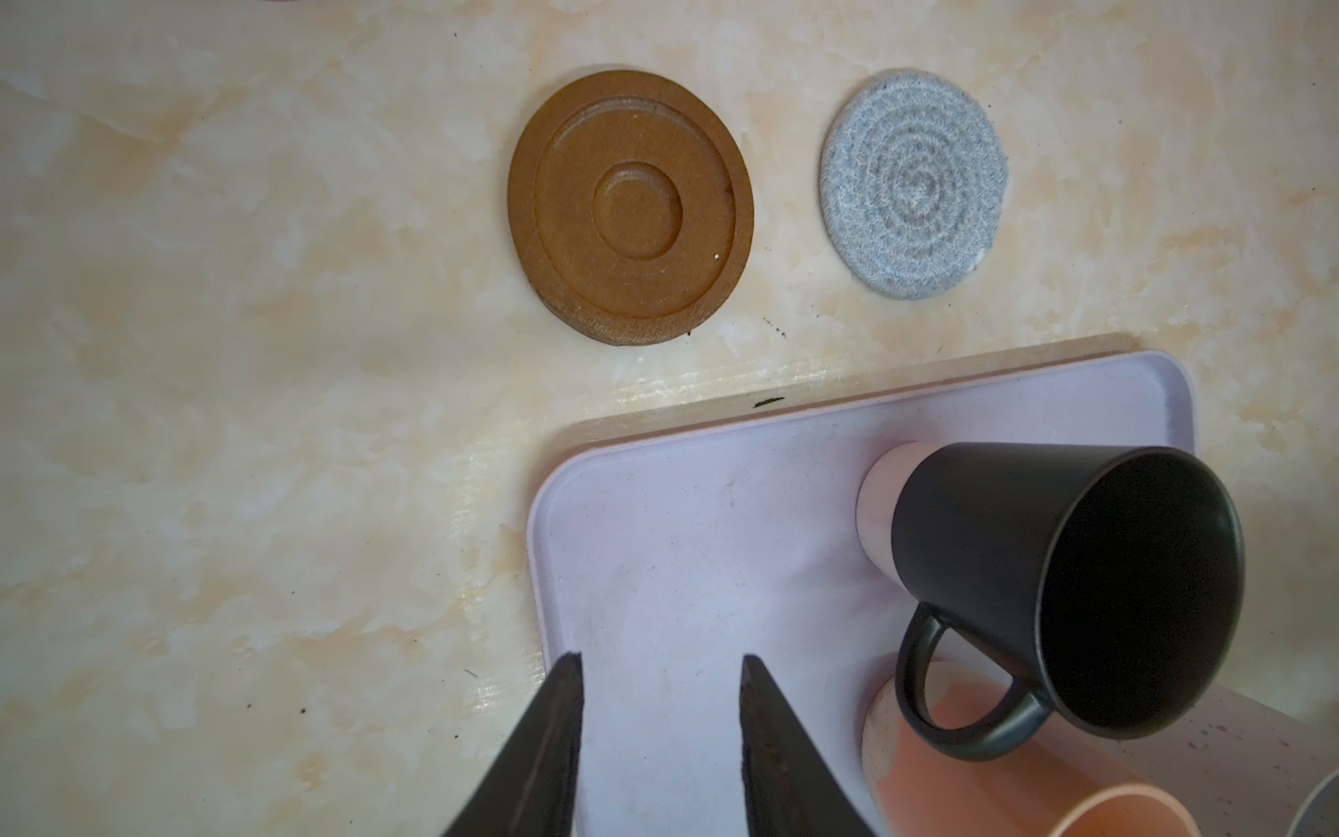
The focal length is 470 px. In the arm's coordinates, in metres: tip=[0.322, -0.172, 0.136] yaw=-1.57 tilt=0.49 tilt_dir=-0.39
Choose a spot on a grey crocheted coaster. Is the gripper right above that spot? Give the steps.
Grey crocheted coaster: pixel (913, 172)
Where the gripper would land: (601, 524)
Offset right in the image ≈ 0.157 m
Offset up in the image ≈ 0.161 m
Image right, in the arm's axes = (cos(yaw), sin(yaw)) = (cos(-1.57), sin(-1.57)) = (0.001, -1.000)
Image up, in the arm's axes = (-sin(yaw), cos(yaw)) = (1.000, 0.001)
Move = offset right × image right + offset up × image up = 0.157 × (0.001, -1.000) + 0.161 × (1.000, 0.001) = (0.161, -0.157) m
New position = tip + move = (0.322, -0.172) + (0.161, -0.157) = (0.483, -0.329) m
Length of the move = √(0.161² + (-0.157)²) = 0.225 m
Lined up (within 0.02 m)? 0.225 ≥ 0.02, so no
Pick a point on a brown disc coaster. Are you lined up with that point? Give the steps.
Brown disc coaster: pixel (630, 193)
Where the gripper would land: (601, 524)
Offset right in the image ≈ 0.012 m
Offset up in the image ≈ 0.140 m
Image right, in the arm's axes = (cos(yaw), sin(yaw)) = (cos(-1.57), sin(-1.57)) = (0.001, -1.000)
Image up, in the arm's axes = (-sin(yaw), cos(yaw)) = (1.000, 0.001)
Move = offset right × image right + offset up × image up = 0.012 × (0.001, -1.000) + 0.140 × (1.000, 0.001) = (0.140, -0.012) m
New position = tip + move = (0.322, -0.172) + (0.140, -0.012) = (0.462, -0.184) m
Length of the move = √(0.140² + (-0.012)²) = 0.141 m
Lined up (within 0.02 m)? 0.141 ≥ 0.02, so no
